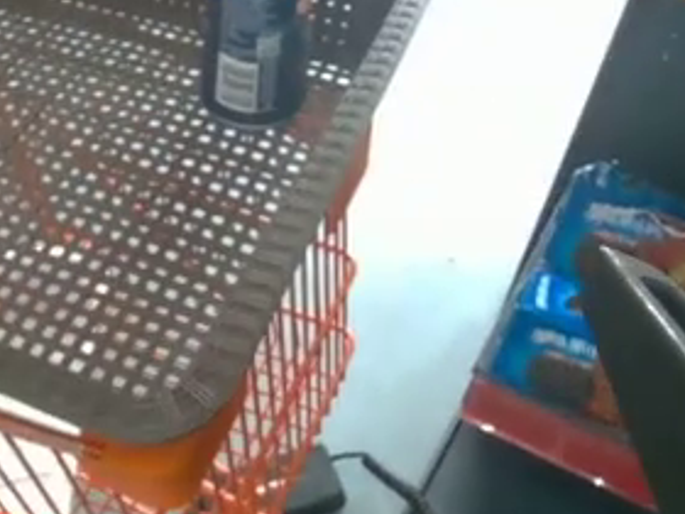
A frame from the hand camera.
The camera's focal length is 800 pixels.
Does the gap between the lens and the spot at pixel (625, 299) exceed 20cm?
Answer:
no
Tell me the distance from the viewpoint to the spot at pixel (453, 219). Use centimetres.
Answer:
around 129.4cm
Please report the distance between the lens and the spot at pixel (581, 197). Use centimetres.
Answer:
around 67.3cm
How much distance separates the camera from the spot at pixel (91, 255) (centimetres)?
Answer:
around 36.7cm
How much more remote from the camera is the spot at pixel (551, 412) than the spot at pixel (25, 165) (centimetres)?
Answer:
around 25.4cm
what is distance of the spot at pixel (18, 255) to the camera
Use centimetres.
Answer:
around 36.0cm
